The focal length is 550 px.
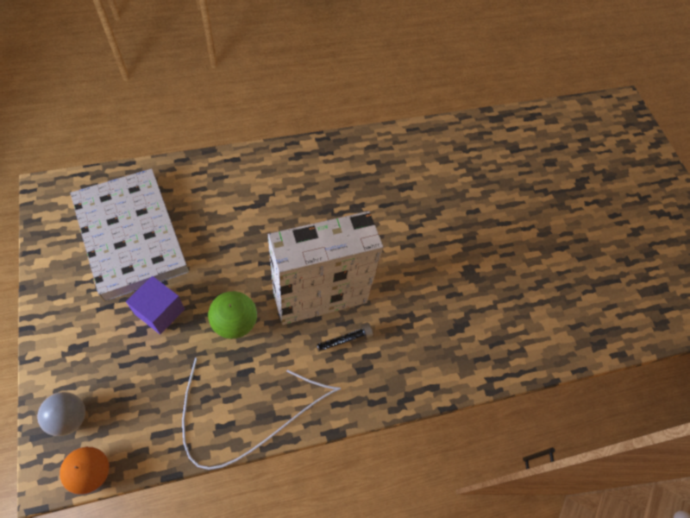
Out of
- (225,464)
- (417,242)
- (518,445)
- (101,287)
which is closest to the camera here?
(225,464)

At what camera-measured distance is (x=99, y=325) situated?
963 mm

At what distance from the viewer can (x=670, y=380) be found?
195.7 centimetres

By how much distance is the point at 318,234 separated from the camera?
0.825 meters

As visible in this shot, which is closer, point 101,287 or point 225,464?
point 225,464

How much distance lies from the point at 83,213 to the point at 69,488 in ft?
1.581

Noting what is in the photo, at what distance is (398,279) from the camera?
1050mm

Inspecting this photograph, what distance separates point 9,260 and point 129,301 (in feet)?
4.393

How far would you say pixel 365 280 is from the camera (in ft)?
3.016

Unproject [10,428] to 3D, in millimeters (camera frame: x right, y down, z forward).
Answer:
(-1044, 529, 1714)

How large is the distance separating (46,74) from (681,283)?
8.117ft

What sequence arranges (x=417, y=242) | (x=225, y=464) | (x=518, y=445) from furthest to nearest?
(x=518, y=445)
(x=417, y=242)
(x=225, y=464)

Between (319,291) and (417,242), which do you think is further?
(417,242)

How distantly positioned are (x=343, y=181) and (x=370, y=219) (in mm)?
317

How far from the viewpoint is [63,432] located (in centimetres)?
84.2

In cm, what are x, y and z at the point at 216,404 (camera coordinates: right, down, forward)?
(-21.4, 24.3, 91.9)

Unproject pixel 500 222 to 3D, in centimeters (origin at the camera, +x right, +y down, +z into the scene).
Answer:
(31.9, -7.5, 112.6)

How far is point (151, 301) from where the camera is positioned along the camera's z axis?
0.927m

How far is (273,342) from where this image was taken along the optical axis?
3.198 ft

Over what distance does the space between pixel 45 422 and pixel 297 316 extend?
42.1 centimetres

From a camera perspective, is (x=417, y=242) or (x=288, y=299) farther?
(x=417, y=242)

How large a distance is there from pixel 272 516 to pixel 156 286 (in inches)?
40.66

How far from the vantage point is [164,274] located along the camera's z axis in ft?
3.268
